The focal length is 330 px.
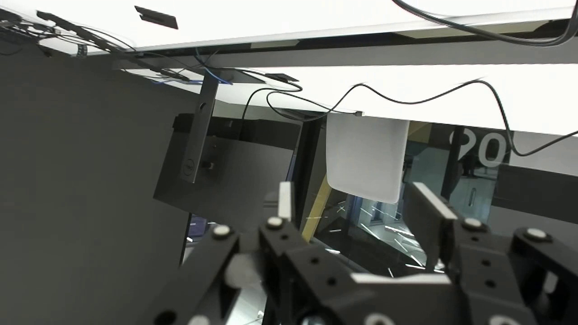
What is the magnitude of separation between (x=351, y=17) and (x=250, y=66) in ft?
1.534

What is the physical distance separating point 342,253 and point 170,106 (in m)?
4.389

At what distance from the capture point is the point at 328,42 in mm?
753

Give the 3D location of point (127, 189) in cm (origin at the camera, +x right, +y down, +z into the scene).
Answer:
(-87.4, 14.6, 179.7)

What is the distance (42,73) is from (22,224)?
0.665 metres

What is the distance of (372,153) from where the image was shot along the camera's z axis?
1.750m

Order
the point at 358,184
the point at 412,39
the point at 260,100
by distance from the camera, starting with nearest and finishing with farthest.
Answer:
1. the point at 412,39
2. the point at 260,100
3. the point at 358,184

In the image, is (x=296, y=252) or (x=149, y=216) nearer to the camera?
(x=296, y=252)

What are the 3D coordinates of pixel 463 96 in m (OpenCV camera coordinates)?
(0.416, -0.157, 0.792)

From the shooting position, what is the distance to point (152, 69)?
123.2 cm

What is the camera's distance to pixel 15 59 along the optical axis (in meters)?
1.321

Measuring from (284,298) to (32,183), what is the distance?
1.759 metres

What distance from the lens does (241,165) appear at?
1.094 meters

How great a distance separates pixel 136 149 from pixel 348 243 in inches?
173.61

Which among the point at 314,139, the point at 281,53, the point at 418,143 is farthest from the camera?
the point at 418,143

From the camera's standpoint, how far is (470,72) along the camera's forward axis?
612mm

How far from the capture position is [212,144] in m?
1.197

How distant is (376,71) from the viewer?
72.4cm

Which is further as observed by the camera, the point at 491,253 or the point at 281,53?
the point at 281,53

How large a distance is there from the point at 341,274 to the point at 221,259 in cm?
3.6

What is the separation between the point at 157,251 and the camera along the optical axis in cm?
204.2

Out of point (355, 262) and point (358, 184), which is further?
point (355, 262)

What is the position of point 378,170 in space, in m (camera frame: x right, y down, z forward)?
(0.471, 0.044, 1.734)
